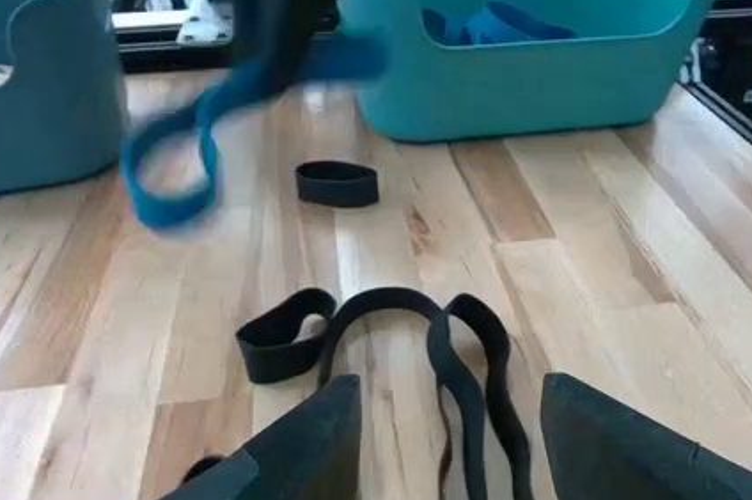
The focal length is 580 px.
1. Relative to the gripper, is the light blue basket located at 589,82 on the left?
No.
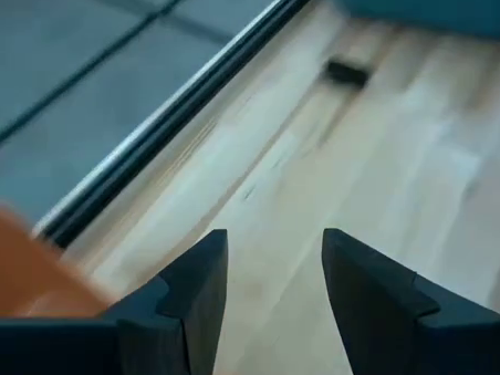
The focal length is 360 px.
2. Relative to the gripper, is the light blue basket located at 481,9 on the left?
No.
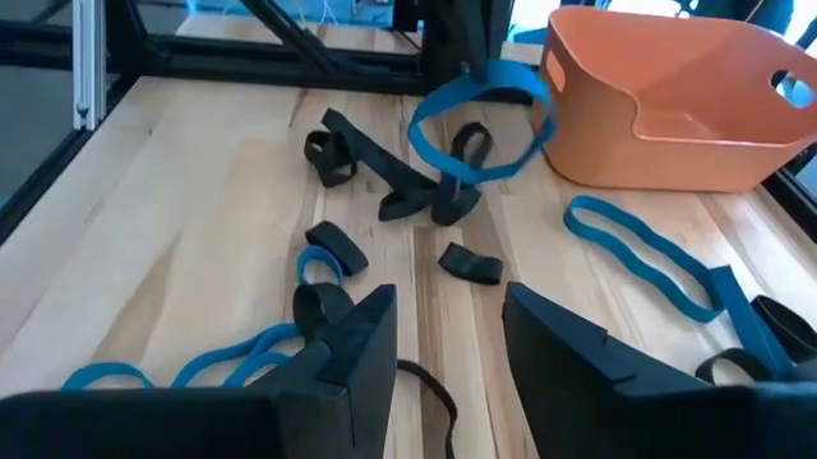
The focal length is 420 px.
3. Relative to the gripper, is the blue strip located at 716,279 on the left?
No.
